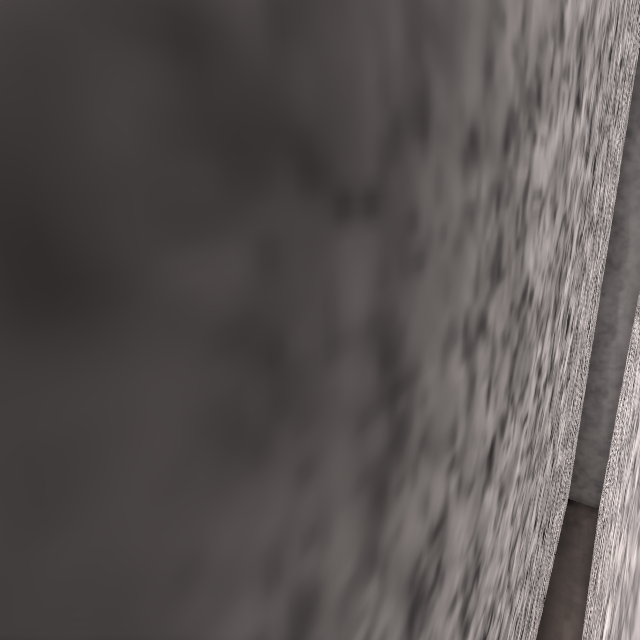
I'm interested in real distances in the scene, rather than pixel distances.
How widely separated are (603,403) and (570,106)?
4.730 feet

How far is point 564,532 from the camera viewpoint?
58.51 inches

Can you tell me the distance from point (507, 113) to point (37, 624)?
0.24 m

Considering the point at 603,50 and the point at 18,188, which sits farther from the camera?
the point at 603,50

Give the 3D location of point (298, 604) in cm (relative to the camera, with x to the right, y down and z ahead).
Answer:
(-0.6, 7.4, 11.1)

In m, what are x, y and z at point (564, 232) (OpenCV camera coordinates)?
(0.251, -0.090, 0.439)

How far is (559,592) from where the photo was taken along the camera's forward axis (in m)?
1.27

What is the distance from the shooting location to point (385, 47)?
0.351ft

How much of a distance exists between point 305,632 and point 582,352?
3.619 feet

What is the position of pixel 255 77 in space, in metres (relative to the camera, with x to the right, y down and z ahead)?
(-0.011, -0.042, 0.074)

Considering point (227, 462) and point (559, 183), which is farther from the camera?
point (559, 183)

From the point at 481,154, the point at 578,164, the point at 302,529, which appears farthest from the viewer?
the point at 578,164

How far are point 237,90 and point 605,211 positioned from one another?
113.9 centimetres

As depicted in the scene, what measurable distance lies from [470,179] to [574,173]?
1.125 feet

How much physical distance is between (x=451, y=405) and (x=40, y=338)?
0.18 m

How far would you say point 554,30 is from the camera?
26.4cm

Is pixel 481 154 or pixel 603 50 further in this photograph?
pixel 603 50

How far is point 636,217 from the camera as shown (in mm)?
1291

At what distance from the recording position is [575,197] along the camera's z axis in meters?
0.47

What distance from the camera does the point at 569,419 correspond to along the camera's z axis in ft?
3.20

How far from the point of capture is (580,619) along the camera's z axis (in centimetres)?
119.3

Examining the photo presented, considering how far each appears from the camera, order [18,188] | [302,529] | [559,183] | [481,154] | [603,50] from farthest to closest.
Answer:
[603,50] > [559,183] > [481,154] > [302,529] > [18,188]

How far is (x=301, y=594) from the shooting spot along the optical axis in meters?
0.11
